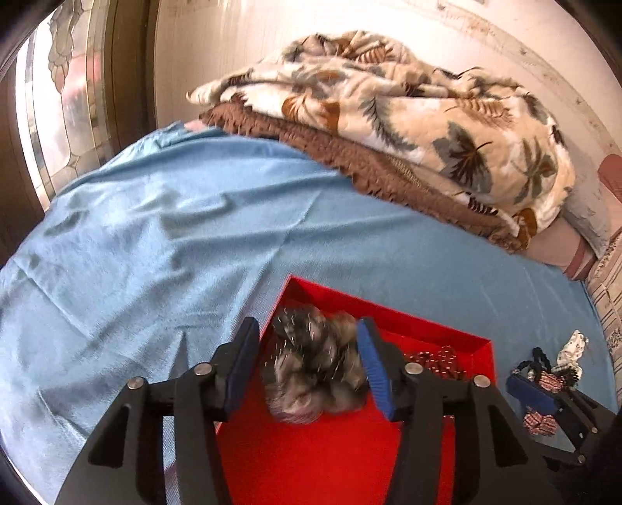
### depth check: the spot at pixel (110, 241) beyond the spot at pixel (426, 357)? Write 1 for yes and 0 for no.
1

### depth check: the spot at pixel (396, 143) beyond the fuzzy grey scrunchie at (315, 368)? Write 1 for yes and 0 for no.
1

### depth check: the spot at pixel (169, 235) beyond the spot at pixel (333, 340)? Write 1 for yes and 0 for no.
1

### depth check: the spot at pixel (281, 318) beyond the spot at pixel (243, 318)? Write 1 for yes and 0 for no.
0

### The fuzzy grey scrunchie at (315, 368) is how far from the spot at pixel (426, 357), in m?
0.109 m

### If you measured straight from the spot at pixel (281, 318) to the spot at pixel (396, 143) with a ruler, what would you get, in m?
Straight line: 0.348 m.

